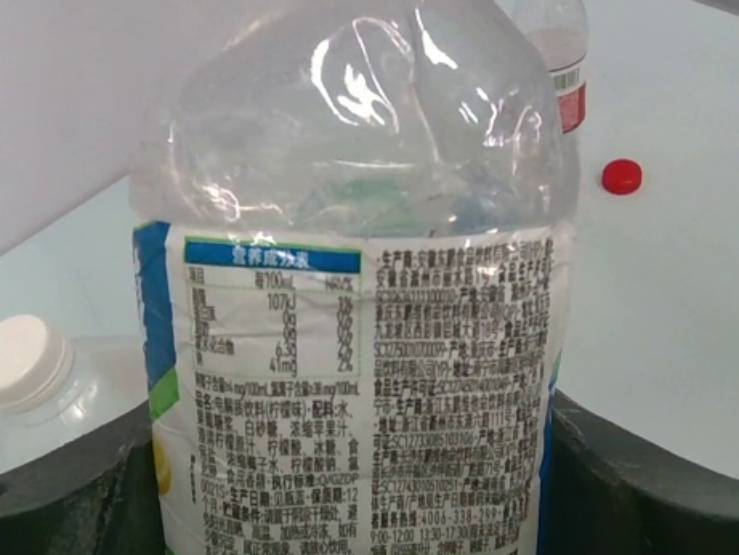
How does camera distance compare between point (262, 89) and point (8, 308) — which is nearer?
point (262, 89)

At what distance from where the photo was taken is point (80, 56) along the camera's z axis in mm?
629

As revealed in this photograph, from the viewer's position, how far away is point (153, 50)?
668 mm

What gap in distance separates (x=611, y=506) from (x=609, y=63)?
2.125 ft

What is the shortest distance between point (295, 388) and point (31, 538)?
0.110 feet

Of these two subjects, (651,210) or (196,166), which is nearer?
(196,166)

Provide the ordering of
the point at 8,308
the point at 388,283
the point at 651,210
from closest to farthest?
the point at 388,283 → the point at 651,210 → the point at 8,308

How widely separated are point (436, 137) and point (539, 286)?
2.4 cm

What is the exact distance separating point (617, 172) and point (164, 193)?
1.703 ft

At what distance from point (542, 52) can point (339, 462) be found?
496 millimetres

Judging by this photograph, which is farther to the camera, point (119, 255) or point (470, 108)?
point (119, 255)

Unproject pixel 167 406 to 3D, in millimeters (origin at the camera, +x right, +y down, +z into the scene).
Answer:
(-28, 18, 85)

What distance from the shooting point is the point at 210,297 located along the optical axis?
0.260 ft

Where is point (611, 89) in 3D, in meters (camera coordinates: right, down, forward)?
(0.236, -0.183, 0.613)

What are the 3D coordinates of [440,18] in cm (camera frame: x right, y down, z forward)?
(1.0, -3.5, 8.7)

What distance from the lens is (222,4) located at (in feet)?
2.241

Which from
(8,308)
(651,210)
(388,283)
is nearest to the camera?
(388,283)

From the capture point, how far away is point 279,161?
8.2 cm

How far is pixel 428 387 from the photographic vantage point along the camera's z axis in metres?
0.082

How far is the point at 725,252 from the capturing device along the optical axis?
474mm

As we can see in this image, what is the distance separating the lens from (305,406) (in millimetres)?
82

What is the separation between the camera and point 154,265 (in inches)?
3.12
